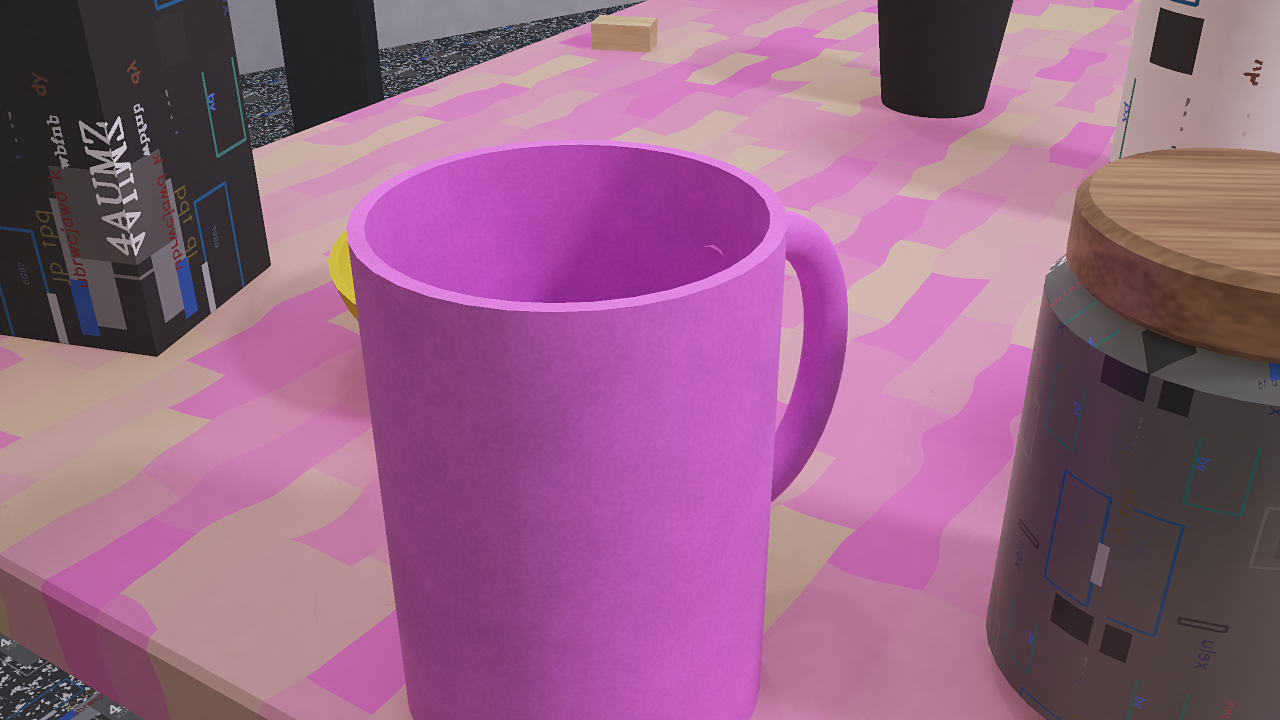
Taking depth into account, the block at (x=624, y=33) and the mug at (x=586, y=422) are 54.0 cm apart.
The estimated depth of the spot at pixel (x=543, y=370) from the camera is 18.9 cm.
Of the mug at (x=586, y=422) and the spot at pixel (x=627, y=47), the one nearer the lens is the mug at (x=586, y=422).
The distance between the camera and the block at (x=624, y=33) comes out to 69.8 cm.
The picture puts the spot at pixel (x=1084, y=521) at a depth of 22.5 cm.
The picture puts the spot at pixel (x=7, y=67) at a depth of 35.3 cm.
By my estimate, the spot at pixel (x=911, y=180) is 52.5 cm from the camera.
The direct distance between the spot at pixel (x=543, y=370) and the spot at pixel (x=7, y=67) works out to 24.9 cm.
